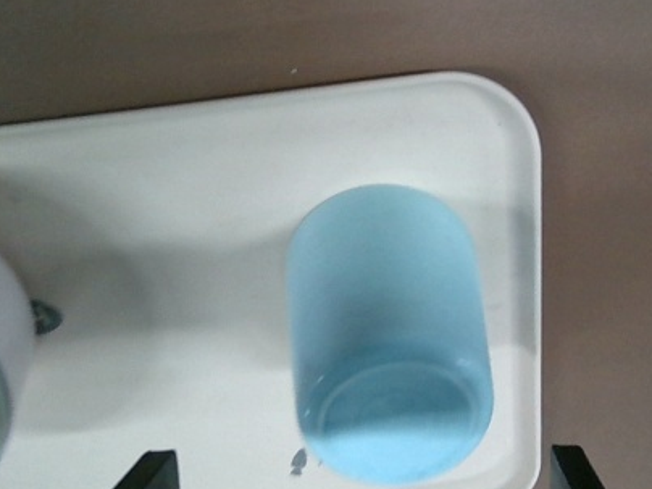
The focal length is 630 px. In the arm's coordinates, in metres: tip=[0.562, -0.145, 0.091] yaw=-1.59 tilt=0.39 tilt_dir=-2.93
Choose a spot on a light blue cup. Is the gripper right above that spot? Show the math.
Light blue cup: at (392, 373)
Where the gripper would land: (366, 435)
Offset right in the image ≈ 0.009 m
Offset up in the image ≈ 0.020 m
Image right, in the arm's axes = (cos(yaw), sin(yaw)) = (cos(-1.59), sin(-1.59)) = (-0.019, -1.000)
Image up, in the arm's axes = (-sin(yaw), cos(yaw)) = (1.000, -0.019)
Move = offset right * image right + offset up * image up = 0.009 * (-0.019, -1.000) + 0.020 * (1.000, -0.019) = (0.020, -0.009) m
Goal = tip + move = (0.562, -0.145) + (0.020, -0.009) = (0.582, -0.154) m
Length of the move = sqrt(0.020^2 + (-0.009)^2) = 0.022 m
Lined up (within 0.02 m)? 0.022 >= 0.02, so no
